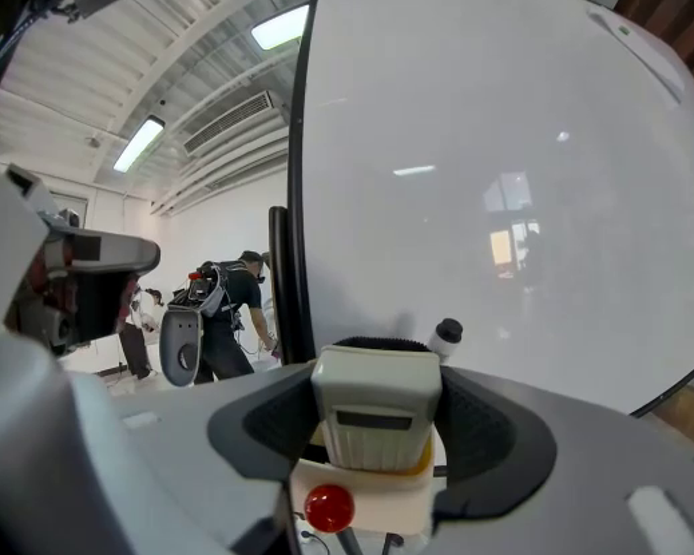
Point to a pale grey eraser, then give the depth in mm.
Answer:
[379, 417], 75 mm

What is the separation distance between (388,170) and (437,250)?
0.093m

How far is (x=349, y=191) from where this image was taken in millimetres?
195

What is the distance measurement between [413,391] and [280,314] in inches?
7.05

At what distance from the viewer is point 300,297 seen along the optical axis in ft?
0.712

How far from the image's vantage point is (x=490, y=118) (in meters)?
0.141

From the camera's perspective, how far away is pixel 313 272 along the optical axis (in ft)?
0.691

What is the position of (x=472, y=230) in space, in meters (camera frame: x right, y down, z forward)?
(0.112, -0.042, 0.157)

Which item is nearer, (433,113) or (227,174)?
(433,113)

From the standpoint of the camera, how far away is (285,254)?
0.220 m

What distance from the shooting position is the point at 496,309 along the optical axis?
0.152 m

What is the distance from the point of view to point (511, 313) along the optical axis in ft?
0.481

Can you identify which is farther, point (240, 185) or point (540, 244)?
point (240, 185)

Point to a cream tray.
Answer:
(367, 492)

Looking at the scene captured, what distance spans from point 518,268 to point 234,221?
2961mm

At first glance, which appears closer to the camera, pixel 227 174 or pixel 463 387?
pixel 463 387

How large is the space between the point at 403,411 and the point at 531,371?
174mm

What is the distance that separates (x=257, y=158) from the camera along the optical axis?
6.539 ft

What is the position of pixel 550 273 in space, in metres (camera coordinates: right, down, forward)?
(0.186, -0.002, 0.131)
